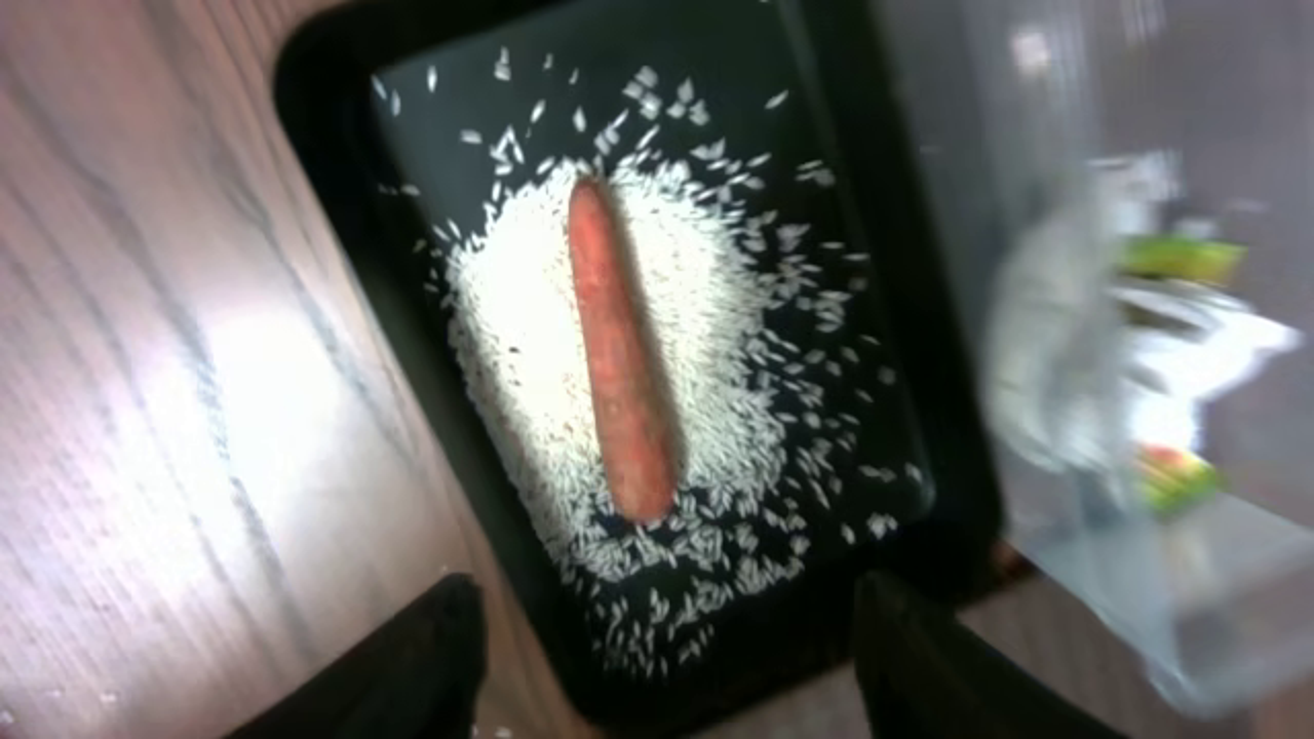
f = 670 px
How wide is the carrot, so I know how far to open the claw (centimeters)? 2.1
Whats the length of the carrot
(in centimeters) 12.6
